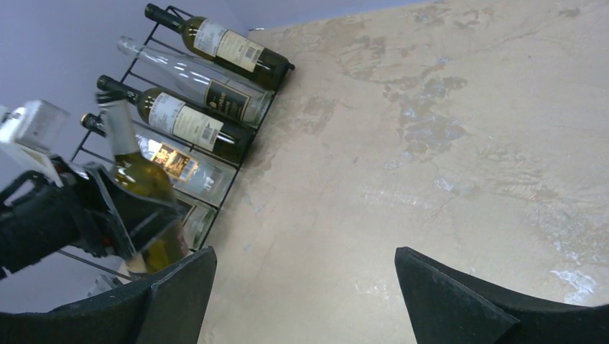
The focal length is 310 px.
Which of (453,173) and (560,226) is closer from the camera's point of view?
(560,226)

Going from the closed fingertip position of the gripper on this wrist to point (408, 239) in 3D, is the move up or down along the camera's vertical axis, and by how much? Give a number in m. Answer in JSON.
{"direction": "down", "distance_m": 0.045}

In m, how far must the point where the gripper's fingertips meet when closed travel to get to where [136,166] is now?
0.27

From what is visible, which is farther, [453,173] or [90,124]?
[90,124]

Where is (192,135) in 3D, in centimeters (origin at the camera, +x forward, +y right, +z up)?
(56.2, -21.2, 7.3)

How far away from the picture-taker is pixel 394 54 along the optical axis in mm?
542

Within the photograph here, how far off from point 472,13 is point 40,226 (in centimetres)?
62.6

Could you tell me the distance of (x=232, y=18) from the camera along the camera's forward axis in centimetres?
85.4

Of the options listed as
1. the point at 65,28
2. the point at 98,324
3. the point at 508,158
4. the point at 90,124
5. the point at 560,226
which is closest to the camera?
the point at 98,324

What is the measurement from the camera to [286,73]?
0.68 m

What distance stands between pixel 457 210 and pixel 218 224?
41.4 centimetres

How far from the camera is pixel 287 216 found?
0.51 m

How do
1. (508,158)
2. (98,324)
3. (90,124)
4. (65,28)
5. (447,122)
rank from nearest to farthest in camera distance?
(98,324) → (508,158) → (447,122) → (90,124) → (65,28)

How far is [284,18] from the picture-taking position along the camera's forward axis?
2.539 ft

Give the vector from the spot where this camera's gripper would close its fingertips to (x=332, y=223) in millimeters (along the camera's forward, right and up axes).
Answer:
(316, 35, -34)

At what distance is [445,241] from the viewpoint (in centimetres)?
37.0

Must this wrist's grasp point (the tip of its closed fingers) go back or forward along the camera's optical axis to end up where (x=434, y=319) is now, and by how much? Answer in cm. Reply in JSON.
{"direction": "back", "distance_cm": 4.3}

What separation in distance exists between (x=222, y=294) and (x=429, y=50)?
52.6 centimetres

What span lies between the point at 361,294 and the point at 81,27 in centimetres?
71.9

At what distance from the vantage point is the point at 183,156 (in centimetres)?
54.9

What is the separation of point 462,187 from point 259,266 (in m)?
0.32

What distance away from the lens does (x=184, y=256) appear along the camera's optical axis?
1.312 ft

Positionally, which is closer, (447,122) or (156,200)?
(156,200)

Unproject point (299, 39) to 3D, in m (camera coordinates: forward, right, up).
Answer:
(0.720, -0.023, 0.318)

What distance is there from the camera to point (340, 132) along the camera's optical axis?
532 millimetres

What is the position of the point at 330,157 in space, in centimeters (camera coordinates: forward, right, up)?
(51.8, 3.5, 3.1)

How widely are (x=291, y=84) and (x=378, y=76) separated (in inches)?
7.74
